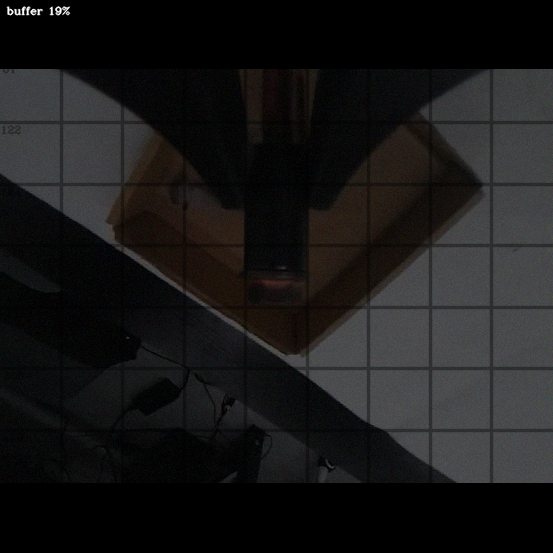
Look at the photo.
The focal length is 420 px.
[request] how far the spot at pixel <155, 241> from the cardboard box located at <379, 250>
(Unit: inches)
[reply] roughly 6.1 inches
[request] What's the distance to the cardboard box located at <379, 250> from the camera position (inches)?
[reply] The depth is 11.5 inches.
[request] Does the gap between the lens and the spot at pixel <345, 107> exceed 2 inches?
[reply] Yes.
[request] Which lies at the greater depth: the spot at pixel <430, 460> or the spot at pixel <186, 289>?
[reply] The spot at pixel <430, 460> sits farther back.
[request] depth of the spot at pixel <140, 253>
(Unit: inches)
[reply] Roughly 11.2 inches from the viewpoint.
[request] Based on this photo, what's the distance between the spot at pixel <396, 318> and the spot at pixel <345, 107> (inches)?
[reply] I'd say 11.0 inches.
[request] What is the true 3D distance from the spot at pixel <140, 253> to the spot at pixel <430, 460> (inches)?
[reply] The distance is about 13.0 inches.
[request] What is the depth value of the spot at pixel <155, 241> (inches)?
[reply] Its depth is about 11.5 inches.
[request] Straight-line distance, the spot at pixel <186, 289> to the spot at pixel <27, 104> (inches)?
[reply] That's roughly 6.2 inches.
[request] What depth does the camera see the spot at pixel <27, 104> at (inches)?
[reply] Depth: 11.0 inches.
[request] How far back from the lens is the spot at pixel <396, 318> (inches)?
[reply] I'd say 13.1 inches.
